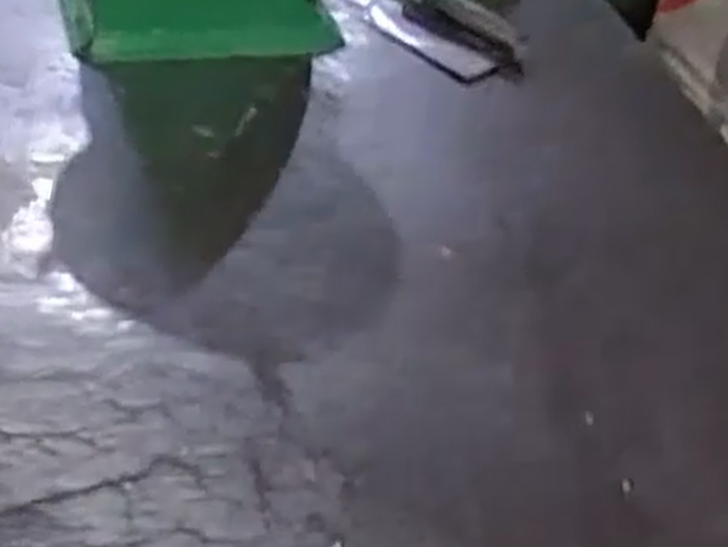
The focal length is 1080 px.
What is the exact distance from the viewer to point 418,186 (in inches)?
36.28

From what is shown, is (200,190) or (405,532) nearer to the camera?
(405,532)

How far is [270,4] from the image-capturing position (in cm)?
106.6

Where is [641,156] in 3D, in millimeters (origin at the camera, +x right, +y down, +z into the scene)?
(244, -104, 976)

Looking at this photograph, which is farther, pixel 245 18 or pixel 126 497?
pixel 245 18

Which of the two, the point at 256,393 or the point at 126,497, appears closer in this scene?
the point at 126,497

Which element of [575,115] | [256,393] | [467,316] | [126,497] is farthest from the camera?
[575,115]

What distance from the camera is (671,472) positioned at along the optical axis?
741 millimetres

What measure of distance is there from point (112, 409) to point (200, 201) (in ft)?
0.736

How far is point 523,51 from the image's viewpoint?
1.093 metres

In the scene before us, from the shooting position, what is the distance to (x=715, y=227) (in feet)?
3.059

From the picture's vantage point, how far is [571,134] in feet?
3.277

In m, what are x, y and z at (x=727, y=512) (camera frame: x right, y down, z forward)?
(0.234, 0.154, 0.723)

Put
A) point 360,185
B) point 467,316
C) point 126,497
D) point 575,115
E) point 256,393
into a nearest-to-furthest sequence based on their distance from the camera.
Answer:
point 126,497, point 256,393, point 467,316, point 360,185, point 575,115

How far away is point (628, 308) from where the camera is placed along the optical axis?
33.71 inches

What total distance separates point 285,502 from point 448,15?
0.651 meters

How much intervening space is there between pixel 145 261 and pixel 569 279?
13.04 inches

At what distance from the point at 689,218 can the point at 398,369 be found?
1.087 ft

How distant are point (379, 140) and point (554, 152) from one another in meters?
0.156

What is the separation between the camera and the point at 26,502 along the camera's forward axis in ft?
2.084

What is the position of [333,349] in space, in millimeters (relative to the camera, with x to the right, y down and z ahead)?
(-22, 54, 764)

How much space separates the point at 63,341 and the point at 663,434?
0.419 metres

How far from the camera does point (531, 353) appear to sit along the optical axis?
2.613 ft
